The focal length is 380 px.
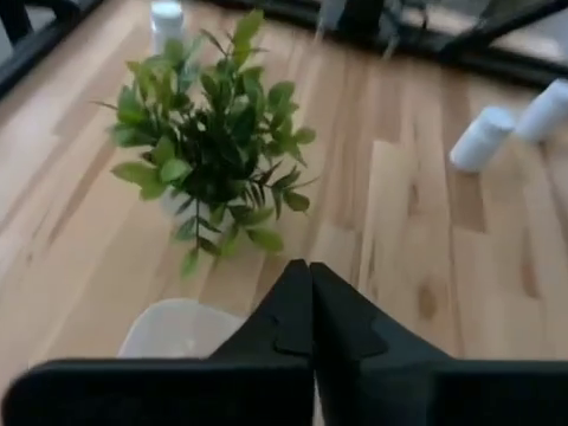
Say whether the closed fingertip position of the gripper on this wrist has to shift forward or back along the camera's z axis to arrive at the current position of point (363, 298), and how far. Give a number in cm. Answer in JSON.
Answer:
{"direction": "back", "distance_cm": 2.7}

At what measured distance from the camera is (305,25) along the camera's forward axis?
0.582m

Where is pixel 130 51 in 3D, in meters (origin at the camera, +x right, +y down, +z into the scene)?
(-0.197, -0.207, 0.487)

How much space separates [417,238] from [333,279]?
321mm

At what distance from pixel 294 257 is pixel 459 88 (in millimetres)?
388

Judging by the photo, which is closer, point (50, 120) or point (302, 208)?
point (302, 208)

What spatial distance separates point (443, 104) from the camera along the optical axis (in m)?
0.529

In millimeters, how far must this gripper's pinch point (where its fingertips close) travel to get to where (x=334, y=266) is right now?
251

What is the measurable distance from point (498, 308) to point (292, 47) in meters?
0.421

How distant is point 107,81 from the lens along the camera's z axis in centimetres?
44.8

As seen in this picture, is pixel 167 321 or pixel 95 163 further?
pixel 95 163

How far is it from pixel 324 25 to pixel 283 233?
371 millimetres

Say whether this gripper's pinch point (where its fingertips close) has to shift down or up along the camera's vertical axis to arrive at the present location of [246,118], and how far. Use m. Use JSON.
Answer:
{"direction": "up", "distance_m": 0.084}

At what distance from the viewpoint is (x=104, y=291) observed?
1.007ft

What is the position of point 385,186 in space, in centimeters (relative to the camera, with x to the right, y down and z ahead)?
(11.1, -2.9, 42.4)

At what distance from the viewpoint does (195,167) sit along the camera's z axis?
269mm

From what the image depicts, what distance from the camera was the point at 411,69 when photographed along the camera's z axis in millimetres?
567

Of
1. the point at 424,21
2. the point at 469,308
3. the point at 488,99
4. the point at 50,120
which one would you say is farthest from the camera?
the point at 424,21

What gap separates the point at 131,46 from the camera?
0.492m

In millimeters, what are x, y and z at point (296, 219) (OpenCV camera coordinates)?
(12, 6, 379)

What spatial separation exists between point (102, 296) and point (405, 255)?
10.84 inches

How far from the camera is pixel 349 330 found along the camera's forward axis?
0.068 meters

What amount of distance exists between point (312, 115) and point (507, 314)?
0.978ft

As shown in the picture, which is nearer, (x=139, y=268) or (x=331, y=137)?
(x=139, y=268)

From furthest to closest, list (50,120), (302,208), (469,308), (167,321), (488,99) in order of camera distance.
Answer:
(488,99), (50,120), (469,308), (302,208), (167,321)

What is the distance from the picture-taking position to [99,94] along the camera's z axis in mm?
435

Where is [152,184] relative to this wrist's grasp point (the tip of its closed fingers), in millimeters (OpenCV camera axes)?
(-95, -39, 141)
